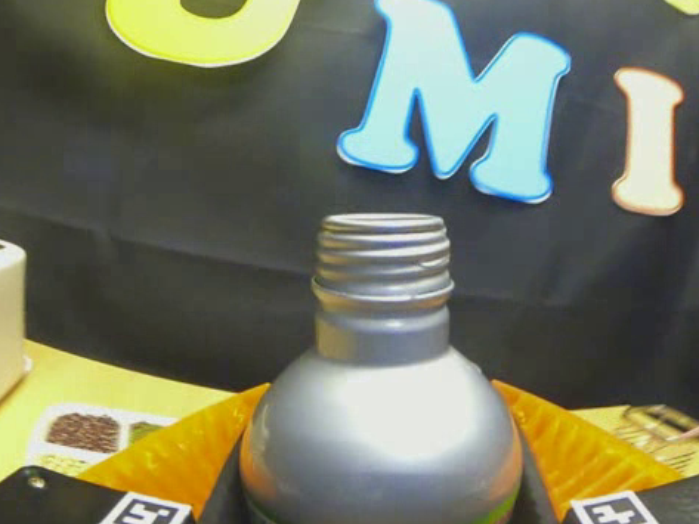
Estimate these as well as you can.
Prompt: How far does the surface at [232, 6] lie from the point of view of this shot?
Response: That's 54.5cm.

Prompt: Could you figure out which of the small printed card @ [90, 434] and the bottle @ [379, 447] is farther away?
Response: The small printed card is more distant.

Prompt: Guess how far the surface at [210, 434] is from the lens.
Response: The camera is 12.0cm from the surface at [210, 434].

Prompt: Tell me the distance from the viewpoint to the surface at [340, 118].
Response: I'd estimate 59.4cm.

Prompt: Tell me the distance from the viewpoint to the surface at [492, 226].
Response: It's roughly 65.3cm from the lens.

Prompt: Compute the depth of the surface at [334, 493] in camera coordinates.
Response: It's about 8.7cm away.

